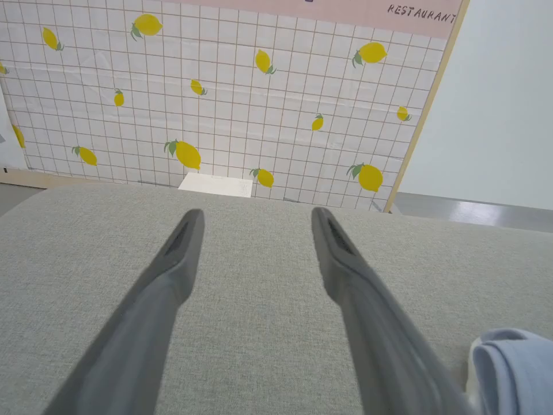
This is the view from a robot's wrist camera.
Q1. Does pixel 396,366 appear deeper in the image than pixel 31,114? Answer yes or no.
A1. No

Q2. Does pixel 398,206 appear deeper in the image than pixel 190,70? Answer yes or no.
A2. Yes

Q3. Depth reading at pixel 224,273?
A3. About 27.3 centimetres

